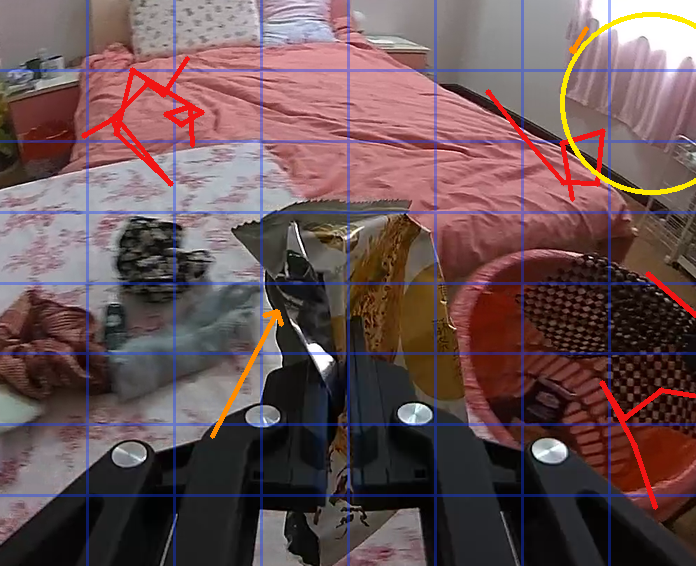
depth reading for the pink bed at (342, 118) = 131.9 centimetres.
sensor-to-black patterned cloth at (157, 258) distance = 28.3 centimetres.
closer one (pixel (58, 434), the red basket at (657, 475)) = Pixel (58, 434).
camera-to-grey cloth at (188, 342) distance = 26.3 centimetres.
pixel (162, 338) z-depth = 25.6 centimetres.
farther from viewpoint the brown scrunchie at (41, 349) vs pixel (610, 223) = Pixel (610, 223).
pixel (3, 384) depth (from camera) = 20.6 centimetres.
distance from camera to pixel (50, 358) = 21.6 centimetres.
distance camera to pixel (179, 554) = 4.6 centimetres.
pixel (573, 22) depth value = 201.3 centimetres.
